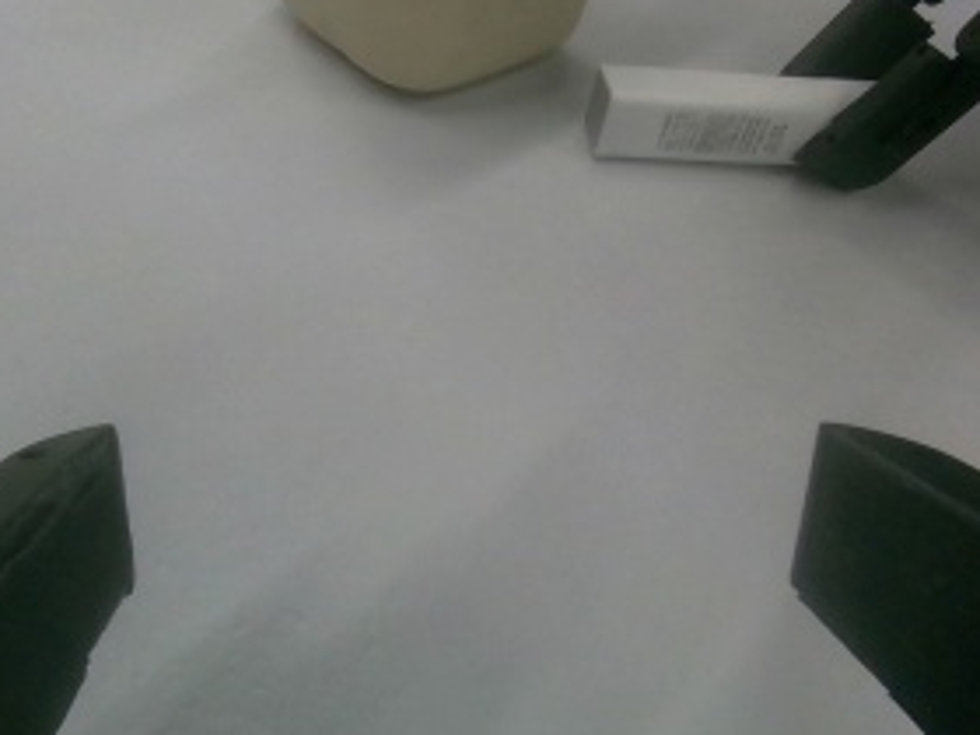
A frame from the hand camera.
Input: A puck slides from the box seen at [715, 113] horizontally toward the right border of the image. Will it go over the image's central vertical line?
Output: no
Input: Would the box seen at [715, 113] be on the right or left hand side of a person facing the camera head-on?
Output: left
